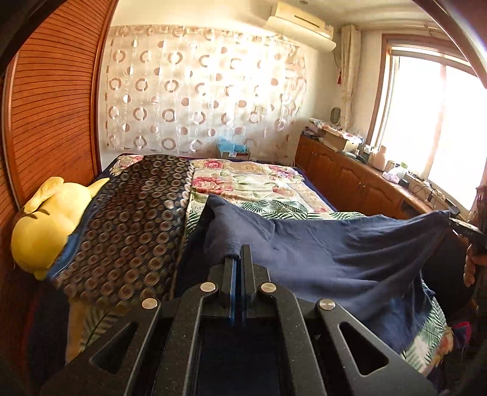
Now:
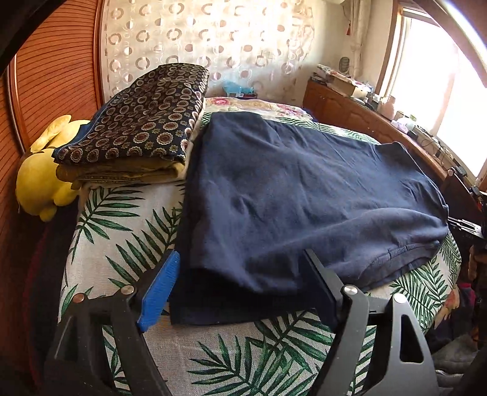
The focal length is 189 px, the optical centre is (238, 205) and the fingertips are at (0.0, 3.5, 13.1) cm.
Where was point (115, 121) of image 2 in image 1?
[100, 242]
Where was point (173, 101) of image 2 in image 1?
[154, 230]
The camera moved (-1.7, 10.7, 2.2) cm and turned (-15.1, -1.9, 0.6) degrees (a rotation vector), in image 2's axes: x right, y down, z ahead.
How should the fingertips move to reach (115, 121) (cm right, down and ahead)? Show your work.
In image 1: (100, 242)
Lens distortion: too large to triangulate
Estimated depth ≈ 19.1 cm
Right of the camera ≈ -16.3 cm
Down from the camera ≈ -11.0 cm
From the fingertips = (right, down, depth) - fingertips = (-16.3, -11.0, 19.1) - (0.0, 3.5, 13.1) = (-16.3, -14.5, 6.0) cm
Between the fingers? no
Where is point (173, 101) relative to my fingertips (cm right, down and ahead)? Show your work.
In image 1: (154, 230)
Lens distortion: too large to triangulate
Estimated depth ≈ 20.3 cm
Right of the camera ≈ -8.3 cm
Down from the camera ≈ -13.2 cm
From the fingertips = (right, down, depth) - fingertips = (-8.3, -13.2, 20.3) - (0.0, 3.5, 13.1) = (-8.3, -16.7, 7.2) cm
Between the fingers? no
